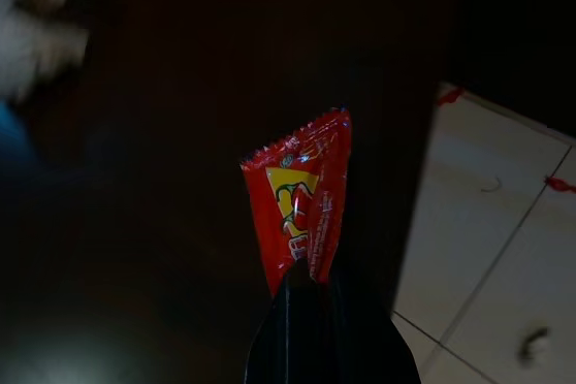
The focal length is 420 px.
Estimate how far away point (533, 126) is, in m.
0.91
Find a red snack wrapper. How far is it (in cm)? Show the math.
Position in the image: (295, 177)
Edges: (253, 214), (344, 194)
Size in pixels = sqrt((344 - 253)^2 + (214 - 194)^2) = 93 px
Physical size ≈ 2.5 cm
Distance from the camera = focal length * physical size / size in pixels = 420 * 2.5 / 93 = 11.3 cm
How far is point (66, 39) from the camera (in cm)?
17.7
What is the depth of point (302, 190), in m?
0.11
